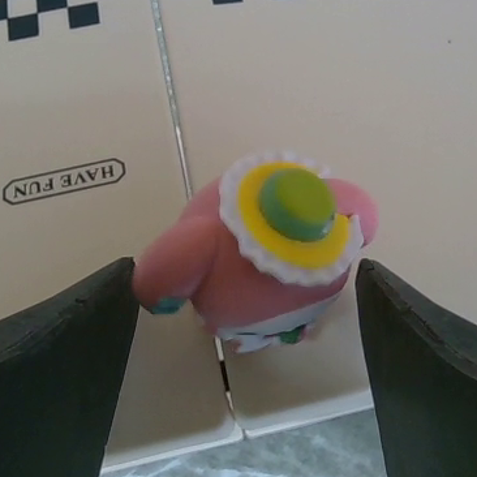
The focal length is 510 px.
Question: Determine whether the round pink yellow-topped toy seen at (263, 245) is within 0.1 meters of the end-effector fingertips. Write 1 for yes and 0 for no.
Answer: 1

